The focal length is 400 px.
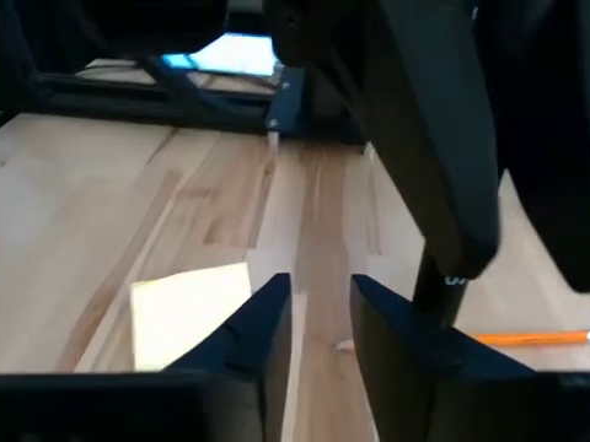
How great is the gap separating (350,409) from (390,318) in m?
0.172

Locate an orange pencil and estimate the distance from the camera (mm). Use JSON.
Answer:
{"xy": [540, 335], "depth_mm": 265}

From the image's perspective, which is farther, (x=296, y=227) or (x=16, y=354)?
(x=296, y=227)

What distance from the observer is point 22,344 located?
24.0cm

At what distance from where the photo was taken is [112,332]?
251 millimetres

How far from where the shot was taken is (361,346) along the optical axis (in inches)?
3.71

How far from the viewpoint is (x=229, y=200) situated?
14.10 inches

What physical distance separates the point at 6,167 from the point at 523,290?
1.533 ft

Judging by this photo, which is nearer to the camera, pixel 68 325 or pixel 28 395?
pixel 28 395

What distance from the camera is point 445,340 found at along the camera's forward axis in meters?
0.067

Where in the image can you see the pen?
(441, 290)

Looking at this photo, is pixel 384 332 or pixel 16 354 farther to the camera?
pixel 16 354

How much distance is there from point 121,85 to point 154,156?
136mm

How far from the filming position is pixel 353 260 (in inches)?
12.22

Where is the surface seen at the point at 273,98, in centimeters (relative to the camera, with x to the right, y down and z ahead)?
(-2.5, -14.2, 46.3)

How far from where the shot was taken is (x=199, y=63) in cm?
58.1

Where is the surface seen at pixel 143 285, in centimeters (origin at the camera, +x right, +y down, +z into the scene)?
(-9.9, 4.2, 25.8)

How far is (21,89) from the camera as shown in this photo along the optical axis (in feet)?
1.441
